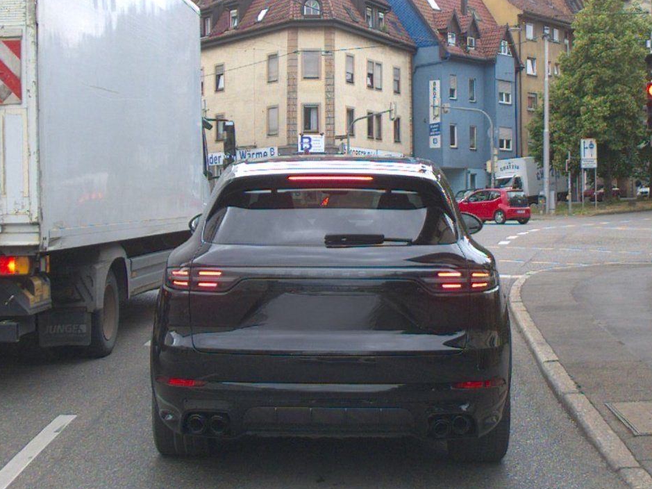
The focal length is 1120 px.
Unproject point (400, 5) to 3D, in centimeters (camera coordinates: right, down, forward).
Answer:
(534, -1623, 7914)

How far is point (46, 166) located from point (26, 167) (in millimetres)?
269

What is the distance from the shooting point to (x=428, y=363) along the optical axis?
5462mm

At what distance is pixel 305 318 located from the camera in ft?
18.4

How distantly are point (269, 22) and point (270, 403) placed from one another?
6595 cm

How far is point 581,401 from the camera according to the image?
24.9ft

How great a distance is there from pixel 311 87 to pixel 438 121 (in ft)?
41.6

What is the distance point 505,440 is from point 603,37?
200 feet

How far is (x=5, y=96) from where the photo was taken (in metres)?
7.15

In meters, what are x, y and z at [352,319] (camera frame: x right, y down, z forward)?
(0.13, 0.35, 5.53)

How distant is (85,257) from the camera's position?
29.8ft

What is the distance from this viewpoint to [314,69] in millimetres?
68795

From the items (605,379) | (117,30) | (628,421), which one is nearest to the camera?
(628,421)

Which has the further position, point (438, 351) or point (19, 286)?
point (19, 286)

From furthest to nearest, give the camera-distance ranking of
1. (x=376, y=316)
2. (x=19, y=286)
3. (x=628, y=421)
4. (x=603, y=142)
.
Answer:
(x=603, y=142), (x=19, y=286), (x=628, y=421), (x=376, y=316)

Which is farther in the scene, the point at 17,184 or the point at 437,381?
the point at 17,184

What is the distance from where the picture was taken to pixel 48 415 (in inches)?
291

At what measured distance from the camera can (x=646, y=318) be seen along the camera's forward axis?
11256 millimetres

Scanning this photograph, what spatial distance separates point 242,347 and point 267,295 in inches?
10.8

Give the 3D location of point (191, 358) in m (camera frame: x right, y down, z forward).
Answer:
(-0.68, 0.54, 5.67)

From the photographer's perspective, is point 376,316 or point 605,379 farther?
point 605,379

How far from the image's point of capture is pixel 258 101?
234 feet

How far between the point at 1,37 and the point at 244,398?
10.1ft
